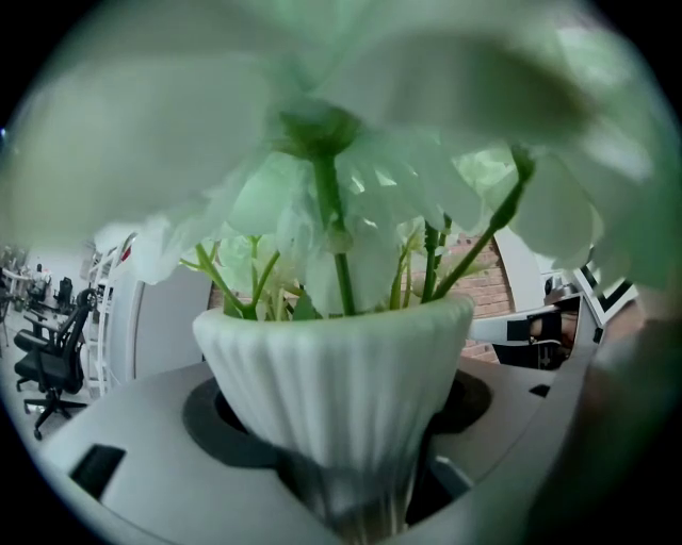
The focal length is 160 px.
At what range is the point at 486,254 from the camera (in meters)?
0.897

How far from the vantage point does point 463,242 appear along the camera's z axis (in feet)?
3.111

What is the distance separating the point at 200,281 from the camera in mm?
886

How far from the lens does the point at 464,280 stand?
867 mm
